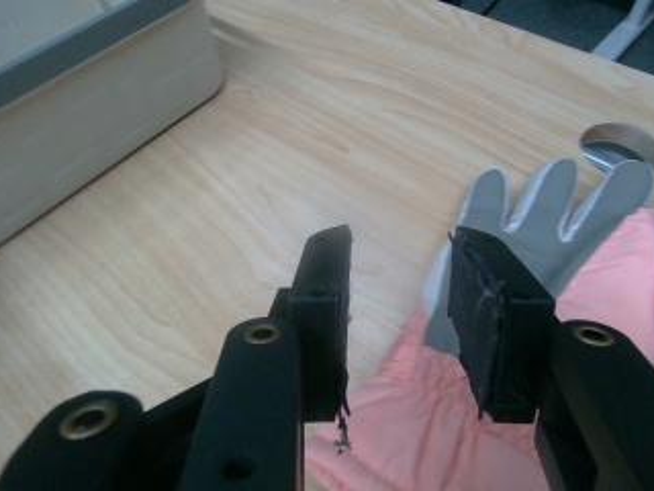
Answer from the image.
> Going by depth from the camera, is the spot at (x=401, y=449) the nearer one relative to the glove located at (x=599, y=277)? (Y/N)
Y.
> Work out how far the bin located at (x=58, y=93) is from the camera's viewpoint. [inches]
Around 9.9 in.
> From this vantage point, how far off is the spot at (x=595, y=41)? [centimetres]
Around 131.1 cm.
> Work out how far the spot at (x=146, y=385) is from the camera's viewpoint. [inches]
Around 8.7 in.
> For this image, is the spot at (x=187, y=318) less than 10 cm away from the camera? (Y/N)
N.
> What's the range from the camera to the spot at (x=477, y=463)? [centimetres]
Around 14.0 cm.
